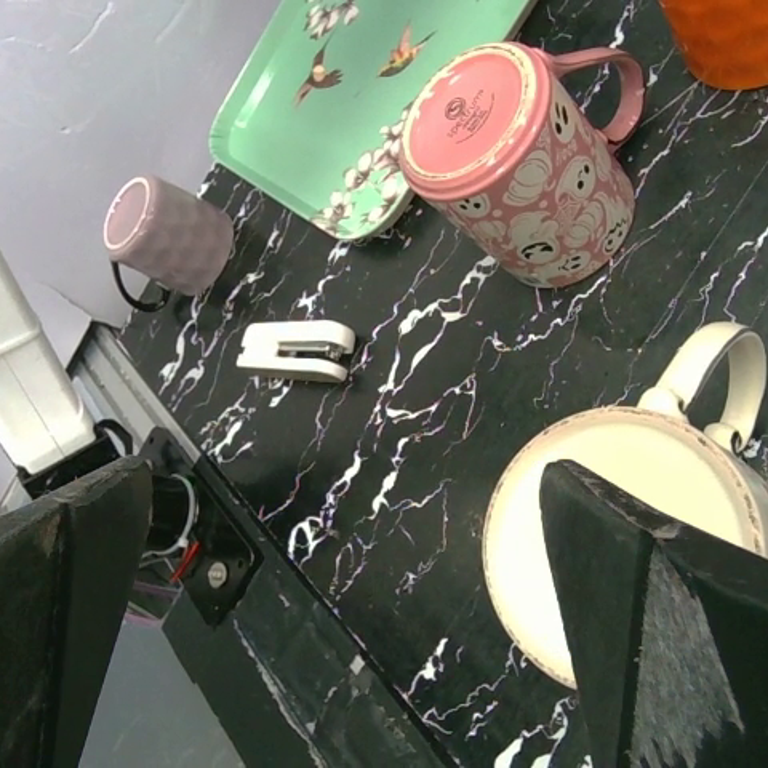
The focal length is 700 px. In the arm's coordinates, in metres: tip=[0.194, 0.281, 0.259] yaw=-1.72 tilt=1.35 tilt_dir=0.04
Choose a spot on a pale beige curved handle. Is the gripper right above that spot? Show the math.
Pale beige curved handle: at (724, 340)
Going straight down, the gripper lands at: (693, 586)
Error right in the picture ≈ 0.051 m
Error up in the picture ≈ 0.079 m
Picture right, in the arm's axes = (cos(yaw), sin(yaw)) = (cos(-1.72), sin(-1.72)) = (-0.149, -0.989)
Picture up, in the arm's axes = (-sin(yaw), cos(yaw)) = (0.989, -0.149)
Move = error right × picture right + error up × picture up = 0.051 × (-0.149, -0.989) + 0.079 × (0.989, -0.149) = (0.071, -0.062) m
New position = tip + move = (0.194, 0.281) + (0.071, -0.062) = (0.265, 0.219) m
Distance to move = √(0.071² + (-0.062)²) = 0.094 m
Lined up (within 0.02 m)? 0.094 ≥ 0.02, so no
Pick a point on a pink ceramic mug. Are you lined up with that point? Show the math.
Pink ceramic mug: at (506, 159)
Going straight down, the gripper lands at: (693, 586)
Error right in the picture ≈ -0.014 m
Error up in the picture ≈ 0.180 m
Picture right, in the arm's axes = (cos(yaw), sin(yaw)) = (cos(-1.72), sin(-1.72)) = (-0.149, -0.989)
Picture up, in the arm's axes = (-sin(yaw), cos(yaw)) = (0.989, -0.149)
Move = error right × picture right + error up × picture up = -0.014 × (-0.149, -0.989) + 0.180 × (0.989, -0.149) = (0.180, -0.013) m
New position = tip + move = (0.194, 0.281) + (0.180, -0.013) = (0.374, 0.268) m
Distance to move = √(0.180² + (-0.013)²) = 0.180 m
Lined up (within 0.02 m)? 0.180 ≥ 0.02, so no
